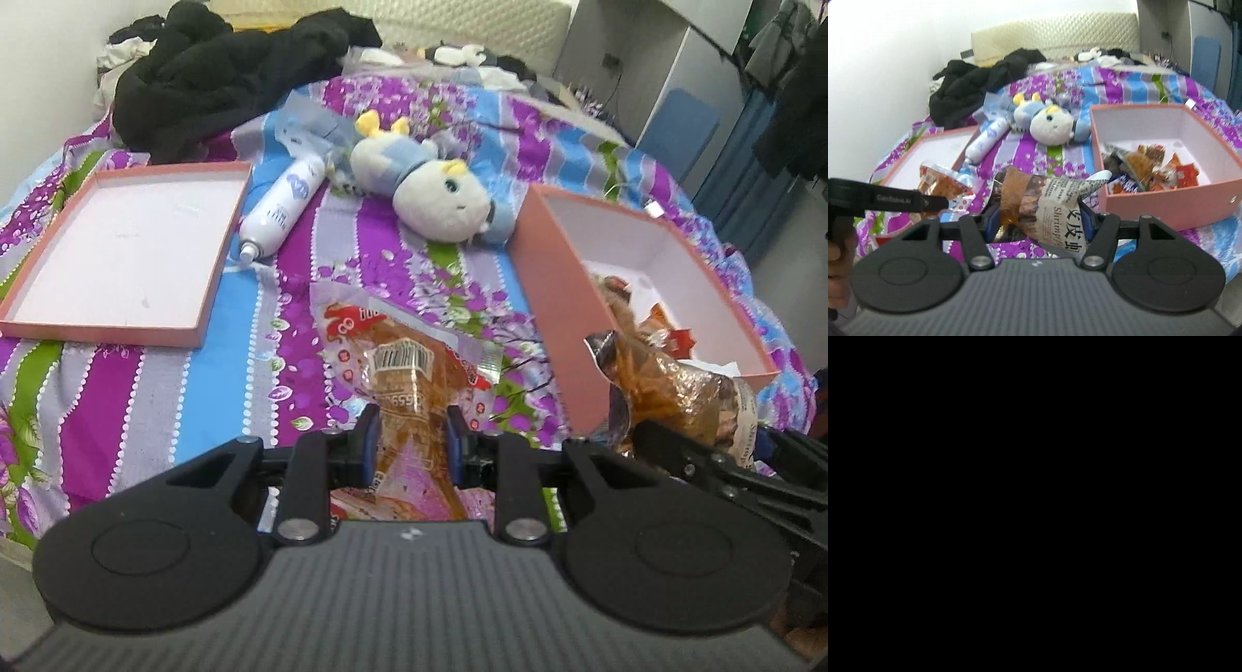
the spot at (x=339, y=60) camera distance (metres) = 0.799
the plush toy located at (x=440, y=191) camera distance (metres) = 0.490
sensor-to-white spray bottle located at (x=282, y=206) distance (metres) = 0.461
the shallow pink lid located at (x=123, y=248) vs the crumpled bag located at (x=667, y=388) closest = crumpled bag
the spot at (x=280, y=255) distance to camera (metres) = 0.473
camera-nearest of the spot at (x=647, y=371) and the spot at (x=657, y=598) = spot at (x=657, y=598)
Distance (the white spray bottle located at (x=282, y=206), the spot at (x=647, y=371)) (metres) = 0.446
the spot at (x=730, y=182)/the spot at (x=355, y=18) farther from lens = spot at (x=730, y=182)
